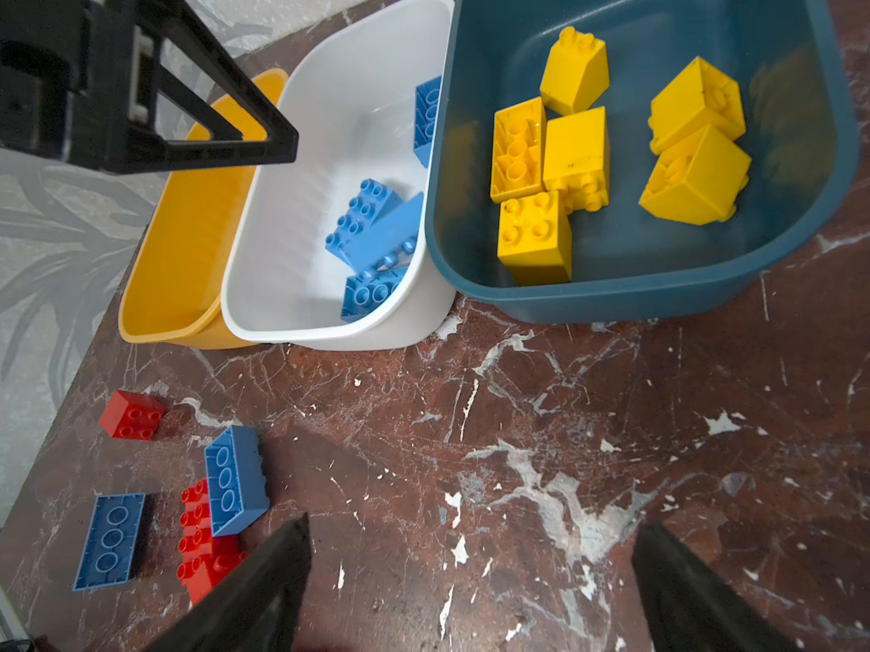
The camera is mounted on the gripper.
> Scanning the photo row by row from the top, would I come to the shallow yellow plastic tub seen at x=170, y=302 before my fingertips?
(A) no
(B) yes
B
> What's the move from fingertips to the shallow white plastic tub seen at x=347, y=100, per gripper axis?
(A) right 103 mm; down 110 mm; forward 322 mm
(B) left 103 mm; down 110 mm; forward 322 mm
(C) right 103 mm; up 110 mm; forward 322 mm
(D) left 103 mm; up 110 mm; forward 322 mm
D
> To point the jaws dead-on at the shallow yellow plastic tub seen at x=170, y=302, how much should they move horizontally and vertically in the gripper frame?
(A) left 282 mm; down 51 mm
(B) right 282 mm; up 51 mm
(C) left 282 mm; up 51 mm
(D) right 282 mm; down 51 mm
A
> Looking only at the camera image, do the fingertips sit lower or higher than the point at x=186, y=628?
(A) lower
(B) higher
B
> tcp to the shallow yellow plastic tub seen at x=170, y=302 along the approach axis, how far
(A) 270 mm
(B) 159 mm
A
